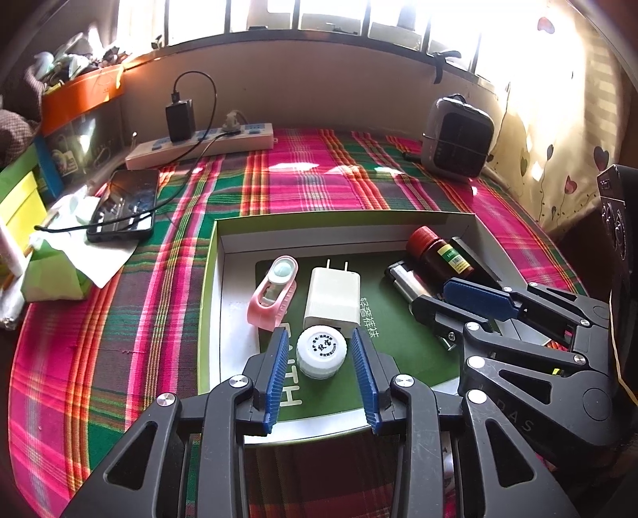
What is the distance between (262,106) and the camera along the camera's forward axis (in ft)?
1.357

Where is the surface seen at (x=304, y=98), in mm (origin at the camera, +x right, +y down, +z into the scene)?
(-27, -351, 410)

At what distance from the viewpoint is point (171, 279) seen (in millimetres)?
167

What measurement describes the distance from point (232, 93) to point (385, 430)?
0.555 metres

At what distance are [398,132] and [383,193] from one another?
311 millimetres

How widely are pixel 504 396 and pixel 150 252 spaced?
257 millimetres

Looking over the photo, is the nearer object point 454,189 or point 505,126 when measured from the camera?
point 454,189

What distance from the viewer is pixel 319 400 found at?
122 mm

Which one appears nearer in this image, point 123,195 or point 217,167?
point 123,195

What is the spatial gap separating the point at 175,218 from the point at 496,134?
68.1cm

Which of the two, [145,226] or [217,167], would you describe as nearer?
[145,226]

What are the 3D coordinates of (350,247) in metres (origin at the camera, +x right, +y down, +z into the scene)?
(0.027, -0.019, 0.200)

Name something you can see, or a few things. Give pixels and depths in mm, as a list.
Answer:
- white round bottle [322, 352]: 123 mm
- white charger [333, 297]: 146 mm

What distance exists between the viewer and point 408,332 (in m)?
0.156

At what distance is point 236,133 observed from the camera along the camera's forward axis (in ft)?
1.045

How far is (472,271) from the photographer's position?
0.525ft

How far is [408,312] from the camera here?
0.550 feet

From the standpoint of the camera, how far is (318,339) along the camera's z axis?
12.8 centimetres
